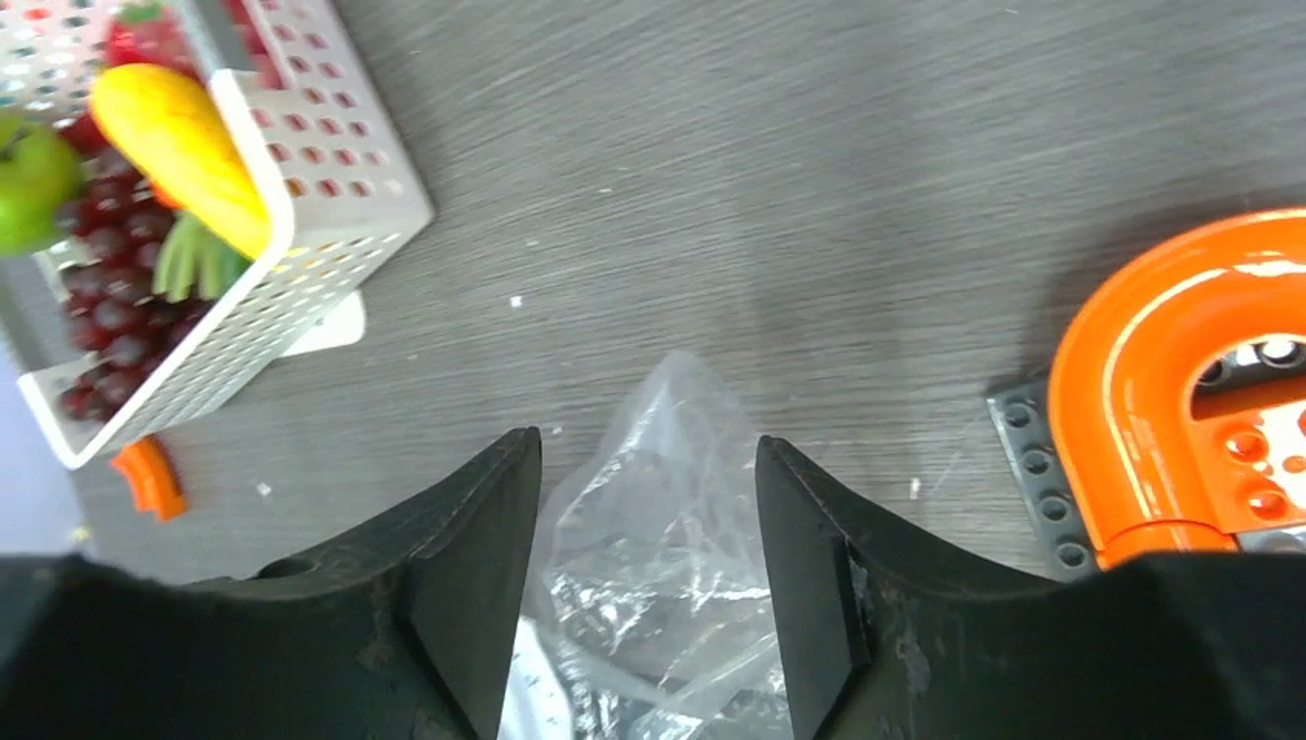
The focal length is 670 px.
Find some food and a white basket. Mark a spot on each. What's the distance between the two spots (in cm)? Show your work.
Food: at (39, 158), depth ≈ 37.6 cm
White basket: at (310, 130), depth ≈ 26.8 cm
Offset across the image ≈ 21.2 cm
Depth offset = 37.6 - 26.8 = 10.8 cm
Total distance = √(offset across the image² + depth offset²) = √(21.2² + 10.8²) = 23.8 cm
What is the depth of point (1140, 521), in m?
0.18
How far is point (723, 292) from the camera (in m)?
0.26
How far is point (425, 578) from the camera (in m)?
0.08
